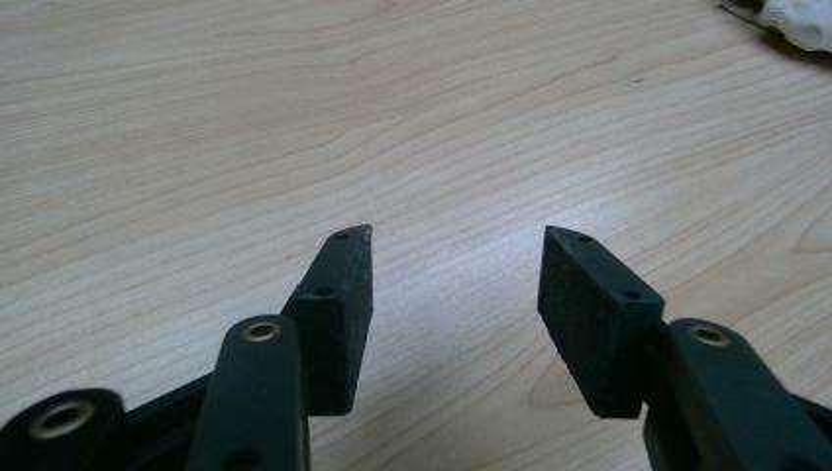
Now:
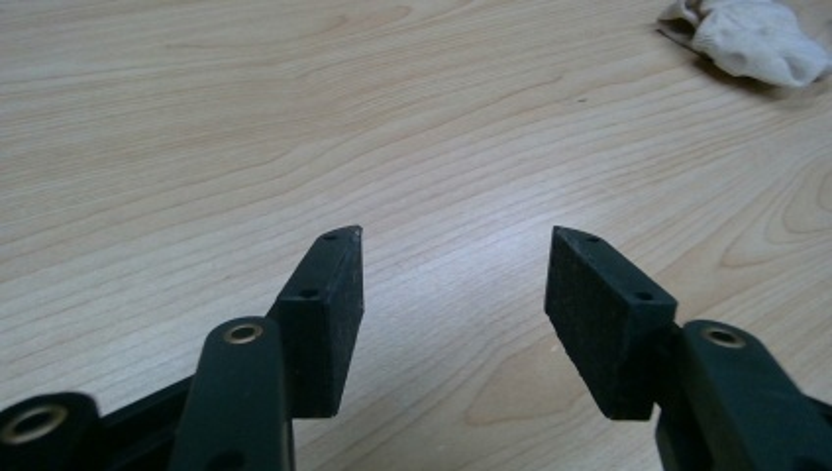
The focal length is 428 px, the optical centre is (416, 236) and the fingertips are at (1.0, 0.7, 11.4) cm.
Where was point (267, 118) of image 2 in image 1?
[321, 102]
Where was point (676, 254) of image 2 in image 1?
[746, 238]
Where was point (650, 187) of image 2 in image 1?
[715, 169]
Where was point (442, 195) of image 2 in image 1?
[497, 177]
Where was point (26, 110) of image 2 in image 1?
[96, 98]
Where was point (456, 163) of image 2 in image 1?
[510, 145]
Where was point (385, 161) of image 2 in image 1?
[438, 144]
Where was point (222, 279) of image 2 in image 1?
[283, 258]
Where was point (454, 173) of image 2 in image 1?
[508, 155]
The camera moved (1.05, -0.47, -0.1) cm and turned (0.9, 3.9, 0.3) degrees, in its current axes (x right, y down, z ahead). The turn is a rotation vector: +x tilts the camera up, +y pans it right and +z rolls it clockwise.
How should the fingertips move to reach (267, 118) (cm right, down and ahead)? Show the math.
In image 1: (321, 102)
Lens distortion: small
With the camera's turn undone = (321, 102) rotated by (-0.9, -3.9, -0.3) degrees = (290, 108)
Shift in x = 290 − 267 = 23 px
Pixels from centre = 290 − 416 = -126 px
Depth = (focal length × move right − pixels from centre × move ahead) ÷ shift = (428 × 1.05 − (-126) × (-0.1)) ÷ 23 = (449.4 − 12.6) ÷ 23 = 436.8 ÷ 23 = 19.0 cm
Right of the camera = (x − centre x) × depth ÷ focal length = (267 − 416) × 19.0 ÷ 428 = -6.6 cm
Down from the camera = (y − centre y) × depth ÷ focal length = (118 − 236) × 19.0 ÷ 428 = -5.2 cm
Offset = (right, down, depth) − fingertips = (-6.6, -5.2, 19.0) − (1.0, 0.7, 11.4) = (-7.6, -5.9, 7.6) cm
Is that point where the fingertips would close? no
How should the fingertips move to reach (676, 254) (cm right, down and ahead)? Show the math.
In image 1: (746, 238)
Lens distortion: small
With the camera's turn undone = (746, 238) rotated by (-0.9, -3.9, -0.3) degrees = (702, 243)
Shift in x = 702 − 676 = 26 px
Pixels from centre = 702 − 416 = 286 px
Depth = (focal length × move right − pixels from centre × move ahead) ÷ shift = (428 × 1.05 − 286 × (-0.1)) ÷ 26 = (449.4 − (-28.6)) ÷ 26 = 478 ÷ 26 = 18.4 cm
Right of the camera = (x − centre x) × depth ÷ focal length = (676 − 416) × 18.4 ÷ 428 = 11.2 cm
Down from the camera = (y − centre y) × depth ÷ focal length = (254 − 236) × 18.4 ÷ 428 = 0.8 cm
Offset = (right, down, depth) − fingertips = (11.2, 0.8, 18.4) − (1.0, 0.7, 11.4) = (10.2, 0.1, 7.0) cm
Is that point where the fingertips would close? no
